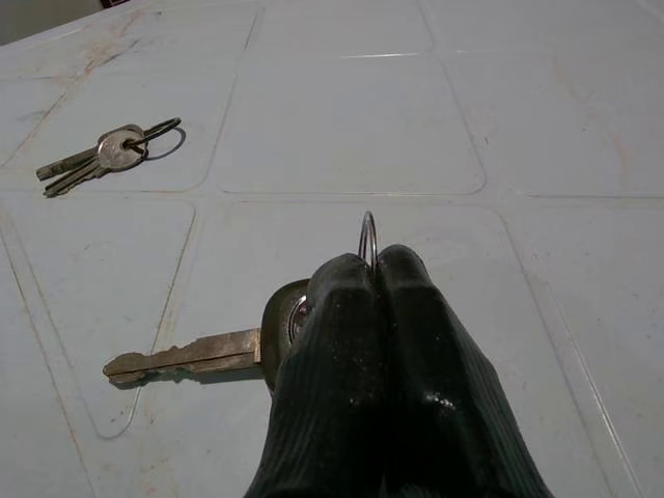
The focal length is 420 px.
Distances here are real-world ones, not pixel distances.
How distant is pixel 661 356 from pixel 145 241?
152 mm

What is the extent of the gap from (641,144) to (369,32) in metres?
0.150

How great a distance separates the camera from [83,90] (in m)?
0.232

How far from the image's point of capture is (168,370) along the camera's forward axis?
0.109 meters

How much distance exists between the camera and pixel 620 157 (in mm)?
144

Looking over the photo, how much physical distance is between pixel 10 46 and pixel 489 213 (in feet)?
1.149

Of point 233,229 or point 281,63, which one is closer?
point 233,229

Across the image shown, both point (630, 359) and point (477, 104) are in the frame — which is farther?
point (477, 104)

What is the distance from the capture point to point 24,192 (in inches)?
6.81

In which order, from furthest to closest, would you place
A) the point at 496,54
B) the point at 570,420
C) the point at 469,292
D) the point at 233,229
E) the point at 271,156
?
1. the point at 496,54
2. the point at 271,156
3. the point at 233,229
4. the point at 469,292
5. the point at 570,420

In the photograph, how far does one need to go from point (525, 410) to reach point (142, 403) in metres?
0.092

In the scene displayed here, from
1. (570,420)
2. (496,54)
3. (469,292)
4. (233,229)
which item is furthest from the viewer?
(496,54)

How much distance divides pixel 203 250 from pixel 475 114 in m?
0.119

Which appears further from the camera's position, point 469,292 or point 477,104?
point 477,104

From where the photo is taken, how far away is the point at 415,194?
143 millimetres

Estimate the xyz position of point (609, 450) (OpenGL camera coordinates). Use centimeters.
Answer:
(5.7, -4.3, -8.6)

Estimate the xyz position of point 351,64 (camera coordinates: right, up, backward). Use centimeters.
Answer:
(0.9, 9.1, -21.1)

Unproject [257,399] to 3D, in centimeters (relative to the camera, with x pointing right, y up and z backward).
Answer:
(-1.8, -3.8, -10.1)

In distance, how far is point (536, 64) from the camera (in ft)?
0.626

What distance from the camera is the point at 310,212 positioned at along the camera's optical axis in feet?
0.468

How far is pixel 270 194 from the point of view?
0.498 ft

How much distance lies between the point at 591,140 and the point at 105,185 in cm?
18.8

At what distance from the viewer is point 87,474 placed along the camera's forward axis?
95mm
